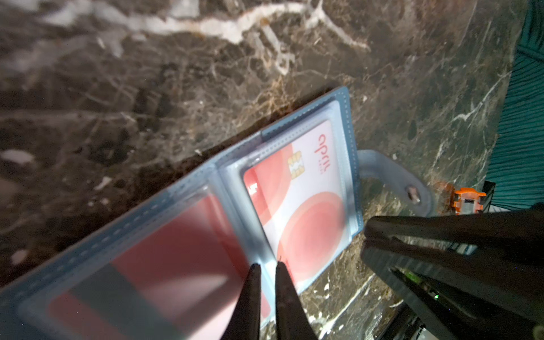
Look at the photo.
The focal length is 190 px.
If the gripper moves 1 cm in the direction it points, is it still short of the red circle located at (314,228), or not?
yes

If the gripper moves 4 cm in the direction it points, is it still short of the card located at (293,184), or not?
no

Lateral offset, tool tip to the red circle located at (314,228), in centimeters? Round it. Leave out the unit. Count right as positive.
3

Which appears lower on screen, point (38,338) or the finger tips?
point (38,338)

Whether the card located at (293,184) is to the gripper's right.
yes

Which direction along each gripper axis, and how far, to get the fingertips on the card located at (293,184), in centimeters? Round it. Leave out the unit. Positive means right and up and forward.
(1, 4, 2)

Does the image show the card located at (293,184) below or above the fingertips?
above

